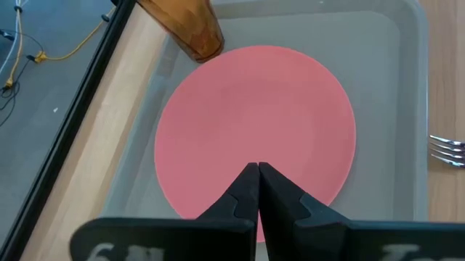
What advance is still needed to bring the fingertips level with the fork? Roughly is fine.
Answer:
12 centimeters from the fingertips.
How far should I advance the hand so its fingertips are level with the large grey rectangular plastic tray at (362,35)? Roughly is fine.
Answer:
Roughly 23 centimeters.
Which horizontal and vertical shift centers the end effector on the large grey rectangular plastic tray? Roughly is fine.
Answer:
Shift 15 centimeters to the right and 7 centimeters up.
How far left or right should I steer the arm to line up with the fork? Roughly is fine.
Answer:
20 centimeters to the right.
